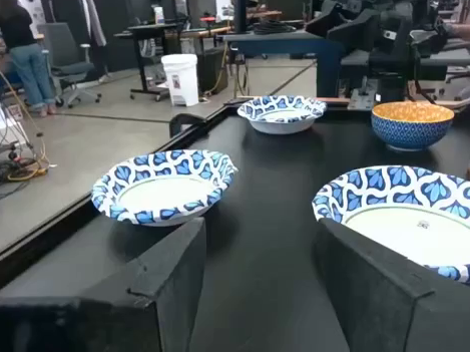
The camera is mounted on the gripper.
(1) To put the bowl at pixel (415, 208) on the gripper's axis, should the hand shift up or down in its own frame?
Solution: Shift down.
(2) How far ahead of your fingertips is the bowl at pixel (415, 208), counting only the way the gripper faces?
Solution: 22.9cm.
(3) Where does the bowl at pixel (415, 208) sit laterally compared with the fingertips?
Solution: Probably 19.3cm right.
